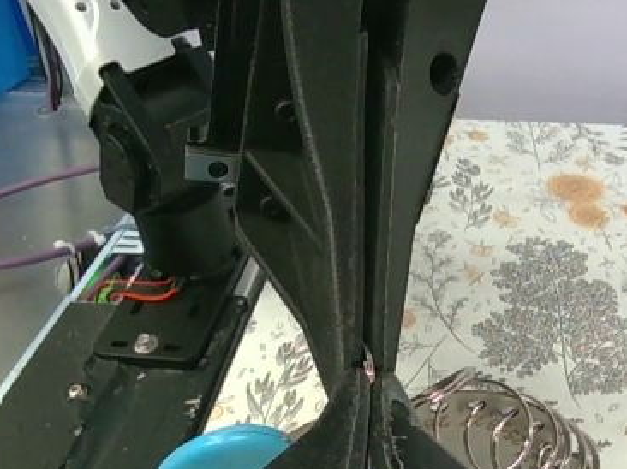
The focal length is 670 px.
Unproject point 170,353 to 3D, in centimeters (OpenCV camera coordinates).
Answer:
(-8.7, 7.4, 41.5)

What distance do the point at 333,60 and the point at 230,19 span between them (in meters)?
0.04

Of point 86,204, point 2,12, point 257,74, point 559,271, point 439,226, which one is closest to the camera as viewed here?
point 257,74

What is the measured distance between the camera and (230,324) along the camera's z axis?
442 millimetres

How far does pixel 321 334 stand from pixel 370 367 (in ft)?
0.06

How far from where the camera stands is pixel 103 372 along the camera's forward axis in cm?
41.6

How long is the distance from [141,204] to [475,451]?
9.69 inches

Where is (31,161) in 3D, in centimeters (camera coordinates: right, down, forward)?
(-26.0, -6.6, 65.4)

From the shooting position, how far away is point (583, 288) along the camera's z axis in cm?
44.1

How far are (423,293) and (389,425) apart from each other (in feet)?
1.15

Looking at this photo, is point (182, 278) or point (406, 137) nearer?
point (406, 137)

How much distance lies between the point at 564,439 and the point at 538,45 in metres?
0.44

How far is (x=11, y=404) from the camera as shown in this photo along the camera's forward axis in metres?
0.40

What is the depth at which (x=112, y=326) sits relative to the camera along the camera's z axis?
0.44m

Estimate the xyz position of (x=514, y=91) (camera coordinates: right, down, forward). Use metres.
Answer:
(0.204, -0.145, 0.682)

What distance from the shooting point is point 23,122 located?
727 mm

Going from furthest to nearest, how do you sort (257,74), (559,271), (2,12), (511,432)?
(2,12), (559,271), (511,432), (257,74)

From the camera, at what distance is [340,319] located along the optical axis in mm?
149

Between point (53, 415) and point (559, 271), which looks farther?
point (559, 271)

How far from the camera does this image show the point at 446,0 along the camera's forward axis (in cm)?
16.2

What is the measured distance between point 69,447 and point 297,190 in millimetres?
262

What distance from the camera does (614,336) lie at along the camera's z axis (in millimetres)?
401

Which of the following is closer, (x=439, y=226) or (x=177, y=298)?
(x=177, y=298)
